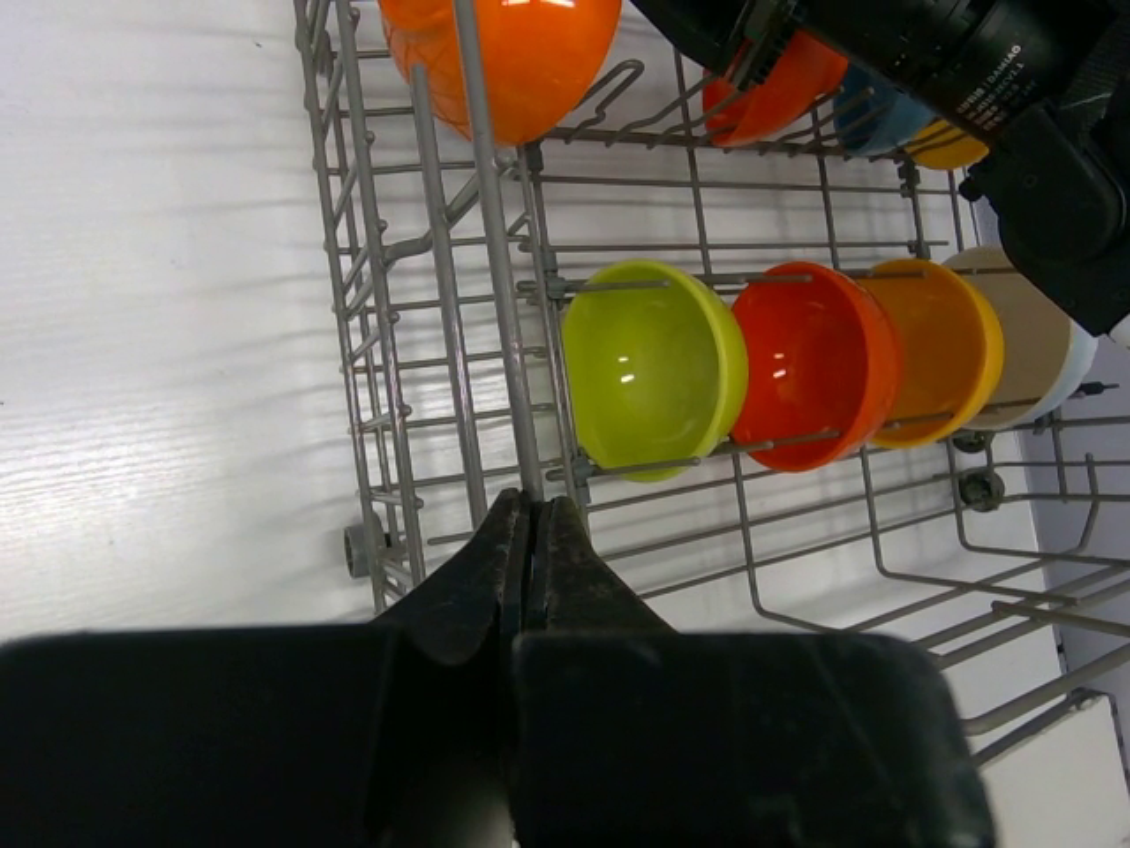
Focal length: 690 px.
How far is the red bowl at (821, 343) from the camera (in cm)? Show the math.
Real span: about 10.1 cm
Edge pixels: (815, 467), (818, 266)
Span in the image = sqrt((818 - 815)^2 + (467 - 266)^2) = 201 px
Depth = focal length * real span / span in the image = 690 * 10.1 / 201 = 34.7 cm
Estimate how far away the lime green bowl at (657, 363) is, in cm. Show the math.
Real span: about 9.9 cm
Edge pixels: (642, 261), (670, 460)
Span in the image = sqrt((670 - 642)^2 + (460 - 261)^2) = 201 px
Depth = focal length * real span / span in the image = 690 * 9.9 / 201 = 34.0 cm
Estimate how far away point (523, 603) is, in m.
0.090
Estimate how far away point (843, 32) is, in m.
0.267
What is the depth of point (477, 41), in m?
0.149
